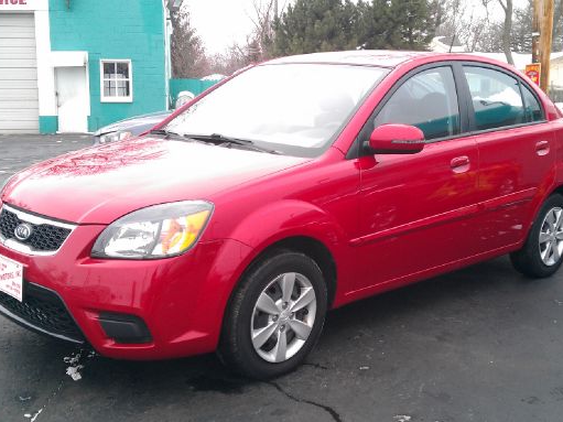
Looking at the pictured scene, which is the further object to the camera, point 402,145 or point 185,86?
point 185,86

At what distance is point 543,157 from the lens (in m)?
5.12

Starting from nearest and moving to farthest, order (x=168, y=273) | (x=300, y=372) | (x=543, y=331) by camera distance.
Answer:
(x=168, y=273), (x=300, y=372), (x=543, y=331)

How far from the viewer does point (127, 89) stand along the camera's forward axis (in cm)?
2245

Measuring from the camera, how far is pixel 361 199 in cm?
385

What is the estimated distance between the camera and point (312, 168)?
3.69 meters

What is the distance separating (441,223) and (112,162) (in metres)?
1.96

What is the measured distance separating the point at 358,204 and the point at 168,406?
4.66 ft

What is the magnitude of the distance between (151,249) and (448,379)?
1644 mm

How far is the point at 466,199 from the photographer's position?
4479mm

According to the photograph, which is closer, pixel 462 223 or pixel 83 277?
pixel 83 277

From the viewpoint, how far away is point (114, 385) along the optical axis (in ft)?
11.5

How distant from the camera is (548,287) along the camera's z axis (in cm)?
530

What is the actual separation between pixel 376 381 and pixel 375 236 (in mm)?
805

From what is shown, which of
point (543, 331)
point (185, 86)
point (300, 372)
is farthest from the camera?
point (185, 86)

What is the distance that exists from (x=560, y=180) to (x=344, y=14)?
20461mm

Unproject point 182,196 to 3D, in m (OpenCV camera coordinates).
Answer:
(-0.45, -0.07, 3.27)

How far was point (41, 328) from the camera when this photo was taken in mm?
3355

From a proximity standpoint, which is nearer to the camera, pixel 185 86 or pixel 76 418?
pixel 76 418

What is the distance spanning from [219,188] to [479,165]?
1.98 meters

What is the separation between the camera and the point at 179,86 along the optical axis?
79.2 ft

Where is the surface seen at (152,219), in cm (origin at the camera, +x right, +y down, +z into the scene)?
(-57, 4, 317)

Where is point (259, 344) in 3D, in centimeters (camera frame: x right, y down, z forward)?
(-11, 64, 347)
